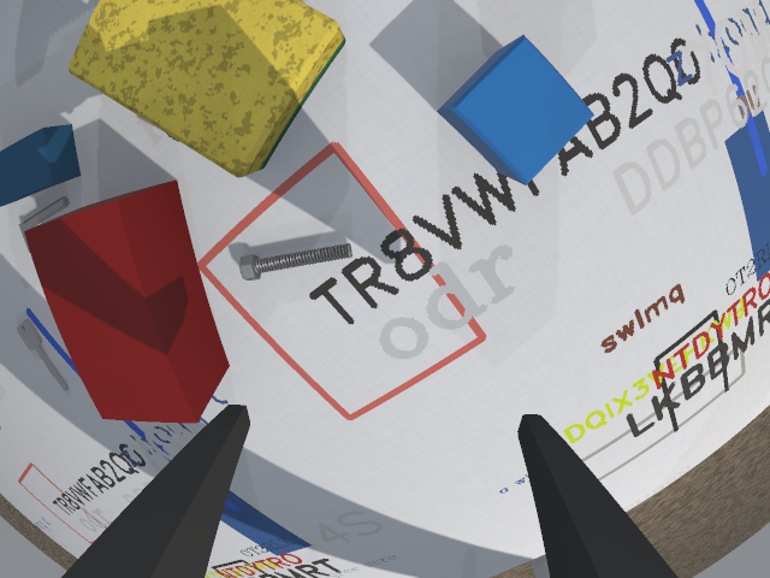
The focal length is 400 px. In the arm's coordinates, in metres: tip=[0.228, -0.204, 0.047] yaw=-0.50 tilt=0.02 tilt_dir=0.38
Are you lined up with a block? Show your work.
Block: at (132, 305)
Where the gripper would land: (385, 335)
Offset right in the picture ≈ -0.089 m
Offset up in the picture ≈ 0.031 m
Picture right, in the arm's axes = (cos(yaw), sin(yaw)) = (cos(-0.50), sin(-0.50)) = (0.878, -0.479)
Picture up, in the arm's axes = (-sin(yaw), cos(yaw)) = (0.479, 0.878)
Move = offset right · picture right + offset up · picture up = -0.089 · (0.878, -0.479) + 0.031 · (0.479, 0.878) = (-0.063, 0.070) m
Goal = tip + move = (0.228, -0.204) + (-0.063, 0.070) = (0.165, -0.134) m
Distance to move = √((-0.063)² + 0.070²) = 0.094 m
Lined up (within 0.02 m)? 0.094 ≥ 0.02, so no
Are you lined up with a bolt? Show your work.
Bolt: at (285, 260)
Where the gripper would land: (385, 335)
Offset right in the picture ≈ -0.039 m
Offset up in the picture ≈ 0.036 m
Picture right, in the arm's axes = (cos(yaw), sin(yaw)) = (cos(-0.50), sin(-0.50)) = (0.878, -0.479)
Picture up, in the arm's axes = (-sin(yaw), cos(yaw)) = (0.479, 0.878)
Move = offset right · picture right + offset up · picture up = -0.039 · (0.878, -0.479) + 0.036 · (0.479, 0.878) = (-0.017, 0.050) m
Goal = tip + move = (0.228, -0.204) + (-0.017, 0.050) = (0.211, -0.154) m
Distance to move = √((-0.017)² + 0.050²) = 0.053 m
Lined up (within 0.02 m)? 0.053 ≥ 0.02, so no
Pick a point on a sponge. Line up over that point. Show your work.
Sponge: at (211, 69)
Where the gripper would land: (385, 335)
Offset right in the picture ≈ -0.058 m
Offset up in the picture ≈ 0.107 m
Picture right, in the arm's axes = (cos(yaw), sin(yaw)) = (cos(-0.50), sin(-0.50)) = (0.878, -0.479)
Picture up, in the arm's axes = (-sin(yaw), cos(yaw)) = (0.479, 0.878)
Move = offset right · picture right + offset up · picture up = -0.058 · (0.878, -0.479) + 0.107 · (0.479, 0.878) = (0.000, 0.122) m
Goal = tip + move = (0.228, -0.204) + (0.000, 0.122) = (0.228, -0.082) m
Distance to move = √(0.000² + 0.122²) = 0.122 m
Lined up before moving (within 0.02 m)? 0.122 ≥ 0.02, so no
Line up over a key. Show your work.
Key: at (35, 343)
Where the gripper would land: (385, 335)
Offset right in the picture ≈ -0.213 m
Offset up in the picture ≈ -0.019 m
Picture right, in the arm's axes = (cos(yaw), sin(yaw)) = (cos(-0.50), sin(-0.50)) = (0.878, -0.479)
Picture up, in the arm's axes = (-sin(yaw), cos(yaw)) = (0.479, 0.878)
Move = offset right · picture right + offset up · picture up = -0.213 · (0.878, -0.479) + (-0.019) · (0.479, 0.878) = (-0.196, 0.085) m
Goal = tip + move = (0.228, -0.204) + (-0.196, 0.085) = (0.032, -0.119) m
Distance to move = √((-0.196)² + 0.085²) = 0.214 m
Lined up before moving (within 0.02 m)? 0.214 ≥ 0.02, so no
